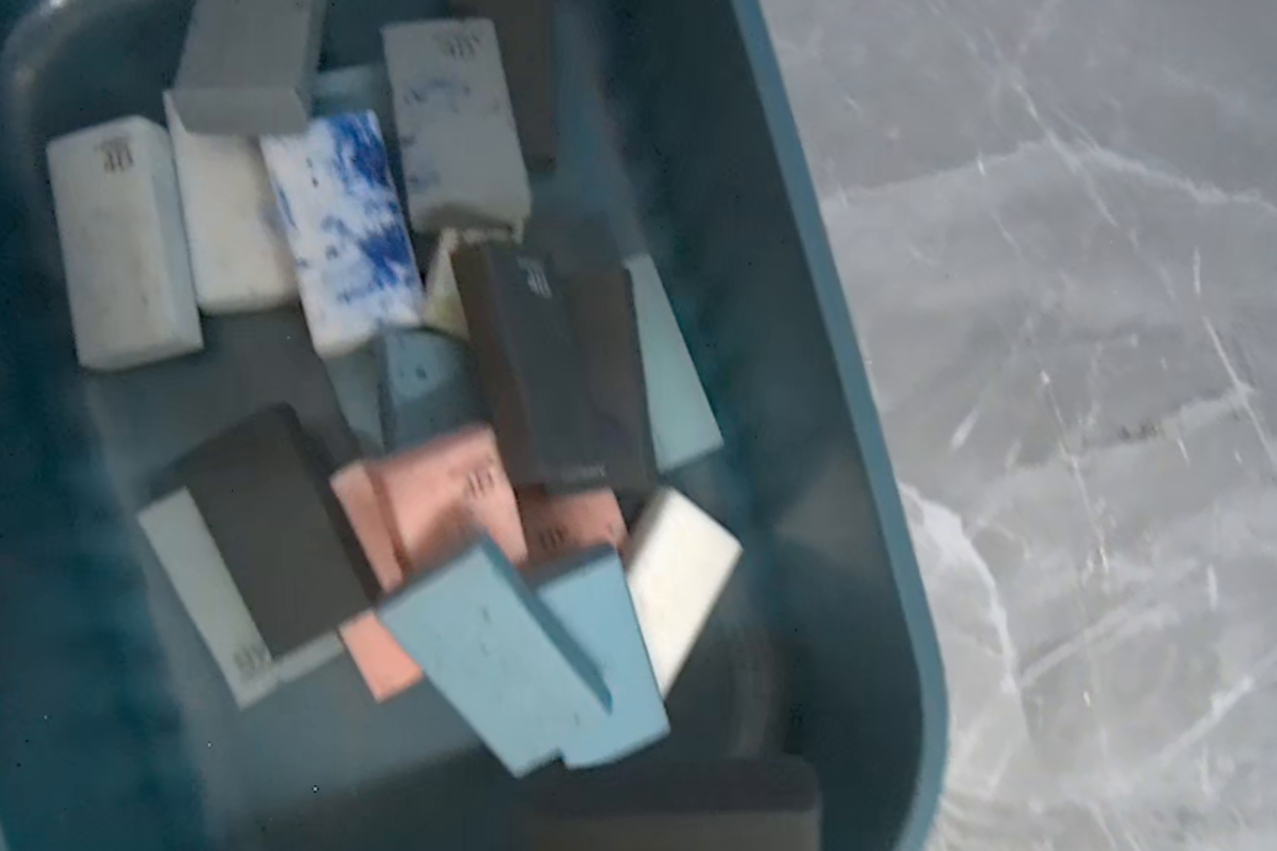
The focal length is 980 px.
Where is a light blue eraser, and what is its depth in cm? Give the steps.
Pixel: (503, 657)
Opposite edges: (452, 703), (554, 614)
Size in pixels = √((554 − 452)² + (703 − 614)²) = 135 px
Real size ≈ 2.6 cm
Distance from the camera = focal length × real size ÷ size in pixels = 980 × 2.6 ÷ 135 = 18.9 cm
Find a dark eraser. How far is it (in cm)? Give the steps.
Pixel: (259, 481)
Opposite edges: (223, 560), (336, 499)
Size in pixels = √((336 − 223)² + (560 − 499)²) = 128 px
Real size ≈ 2.7 cm
Distance from the camera = focal length × real size ÷ size in pixels = 980 × 2.7 ÷ 128 = 20.7 cm
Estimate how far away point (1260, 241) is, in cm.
28.6
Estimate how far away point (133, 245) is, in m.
0.20
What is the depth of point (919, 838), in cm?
18.6
